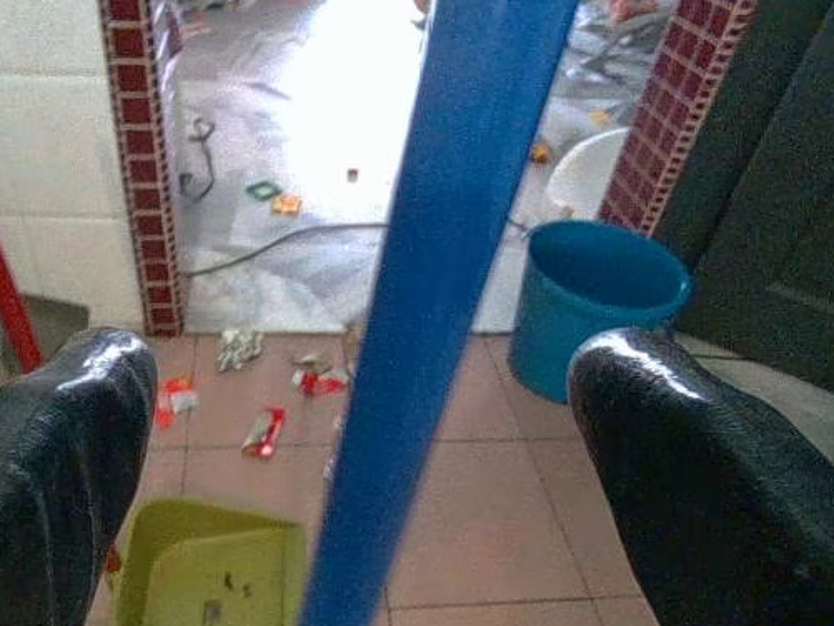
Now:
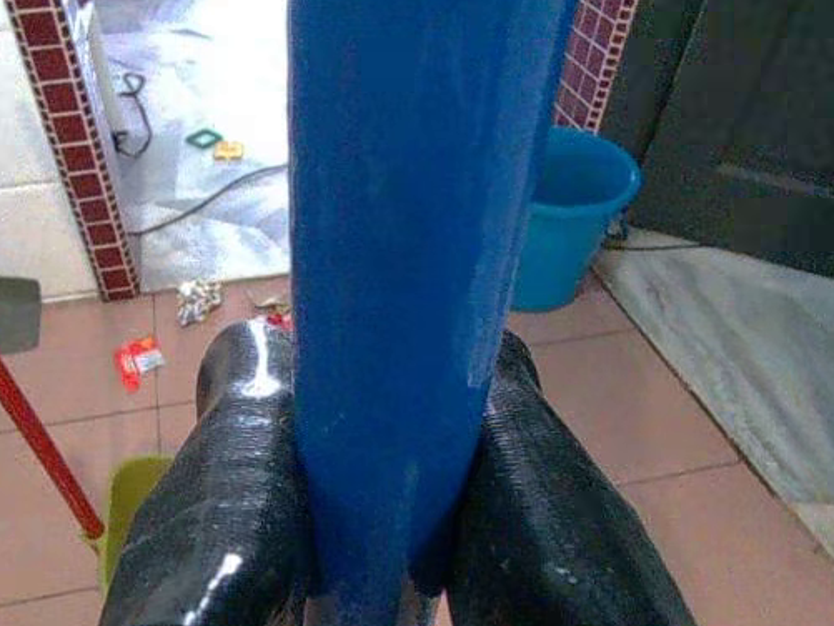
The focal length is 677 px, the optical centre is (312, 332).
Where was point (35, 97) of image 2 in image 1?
[117, 139]
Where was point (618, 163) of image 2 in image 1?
[669, 269]
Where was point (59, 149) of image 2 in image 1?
[130, 188]
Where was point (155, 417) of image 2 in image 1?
[183, 457]
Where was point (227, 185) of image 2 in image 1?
[280, 238]
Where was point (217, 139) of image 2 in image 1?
[276, 192]
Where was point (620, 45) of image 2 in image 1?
[682, 156]
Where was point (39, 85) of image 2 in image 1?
[122, 129]
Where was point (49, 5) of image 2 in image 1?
[144, 58]
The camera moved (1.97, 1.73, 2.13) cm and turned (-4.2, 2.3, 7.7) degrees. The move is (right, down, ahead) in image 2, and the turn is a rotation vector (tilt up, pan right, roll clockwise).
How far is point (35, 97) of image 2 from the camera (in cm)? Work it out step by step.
Match in image 1: (117, 139)
Lens distortion: small
Without the rotation = (117, 139) rotated by (4.2, -2.3, -7.7) degrees = (54, 112)
Disparity in x = 54 - 35 = 19 px
Pixels from centre = 54 - 312 = -258 px
Depth = (focal length * move right - pixels from centre * move ahead) / disparity = (677 * 1.97 - (-258) * 2.13) / 19 = (1333.69 - (-549.54)) / 19 = 1883.23 / 19 = 99.1 cm
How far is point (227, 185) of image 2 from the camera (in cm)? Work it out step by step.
Match in image 1: (280, 238)
Lens distortion: small
Without the rotation = (280, 238) rotated by (4.2, -2.3, -7.7) degrees = (236, 194)
Disparity in x = 236 - 227 = 9 px, too small to triangulate
Depth ≈ 149.9 cm
